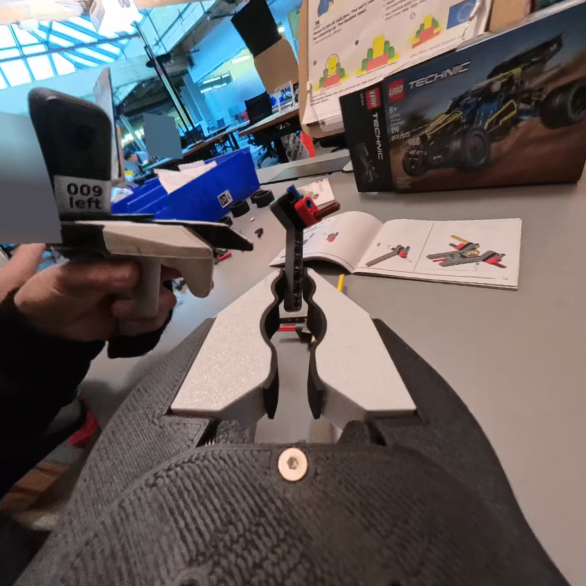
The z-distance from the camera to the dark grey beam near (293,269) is 0.14 m.
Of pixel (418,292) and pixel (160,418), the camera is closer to pixel (160,418).
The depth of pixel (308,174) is 0.63 m.
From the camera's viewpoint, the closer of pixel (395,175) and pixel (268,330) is pixel (268,330).
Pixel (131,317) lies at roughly 0.20 m from the camera.
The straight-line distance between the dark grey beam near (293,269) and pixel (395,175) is 0.31 m.
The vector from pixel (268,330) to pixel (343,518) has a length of 0.07 m.
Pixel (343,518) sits 0.04 m from the camera.
